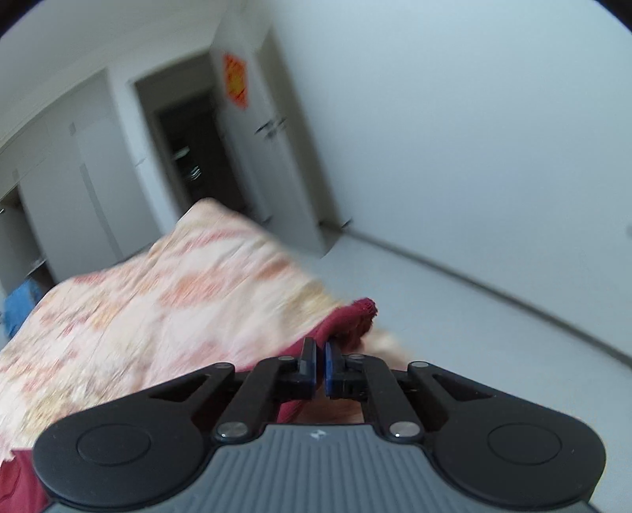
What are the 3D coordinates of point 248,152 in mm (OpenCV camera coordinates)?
(-627, -1077, 2416)

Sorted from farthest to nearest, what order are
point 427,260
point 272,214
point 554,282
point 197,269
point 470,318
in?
point 272,214 > point 427,260 > point 470,318 > point 554,282 > point 197,269

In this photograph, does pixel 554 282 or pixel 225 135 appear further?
pixel 225 135

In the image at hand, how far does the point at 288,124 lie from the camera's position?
225.6 centimetres

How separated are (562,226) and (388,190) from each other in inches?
40.89

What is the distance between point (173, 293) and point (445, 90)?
1.19m

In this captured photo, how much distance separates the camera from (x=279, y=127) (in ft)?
5.78

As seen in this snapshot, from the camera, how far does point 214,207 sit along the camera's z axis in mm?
1107

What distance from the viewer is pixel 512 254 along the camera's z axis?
1.08 metres

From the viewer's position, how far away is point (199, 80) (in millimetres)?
2929

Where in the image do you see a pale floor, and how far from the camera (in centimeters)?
(454, 316), 135.0 centimeters

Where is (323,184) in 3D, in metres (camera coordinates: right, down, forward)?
(0.041, -0.690, 2.221)

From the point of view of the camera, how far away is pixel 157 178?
7.396ft

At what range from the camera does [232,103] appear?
7.135ft

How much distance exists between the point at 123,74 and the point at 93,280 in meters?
2.07

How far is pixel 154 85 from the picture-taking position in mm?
2388

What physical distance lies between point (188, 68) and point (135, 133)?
1.02m

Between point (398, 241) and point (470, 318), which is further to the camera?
point (398, 241)
